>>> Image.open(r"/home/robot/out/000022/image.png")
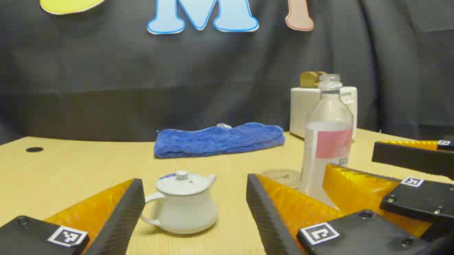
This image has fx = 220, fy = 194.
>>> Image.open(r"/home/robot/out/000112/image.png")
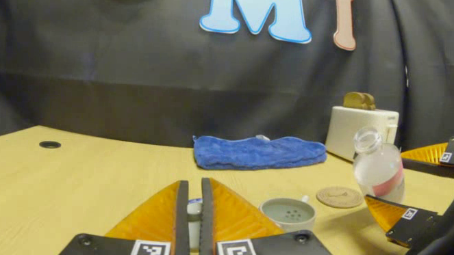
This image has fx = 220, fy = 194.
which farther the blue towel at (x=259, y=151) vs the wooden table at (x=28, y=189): the blue towel
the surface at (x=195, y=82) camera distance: 0.621 m
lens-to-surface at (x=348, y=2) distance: 0.691 m
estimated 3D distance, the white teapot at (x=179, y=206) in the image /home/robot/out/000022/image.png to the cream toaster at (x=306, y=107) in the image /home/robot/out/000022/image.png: 0.522 m
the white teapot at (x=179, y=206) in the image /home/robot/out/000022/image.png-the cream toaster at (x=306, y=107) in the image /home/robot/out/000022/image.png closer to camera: the white teapot
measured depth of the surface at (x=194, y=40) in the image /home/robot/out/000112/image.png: 0.594 m
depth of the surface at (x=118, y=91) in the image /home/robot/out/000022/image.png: 0.572 m
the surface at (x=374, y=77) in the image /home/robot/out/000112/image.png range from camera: 0.737 m
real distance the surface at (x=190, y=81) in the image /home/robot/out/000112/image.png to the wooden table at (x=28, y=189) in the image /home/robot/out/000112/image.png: 0.521 m
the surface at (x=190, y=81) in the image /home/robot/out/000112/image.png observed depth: 0.617 m
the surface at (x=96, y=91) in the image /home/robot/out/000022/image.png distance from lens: 0.553 m
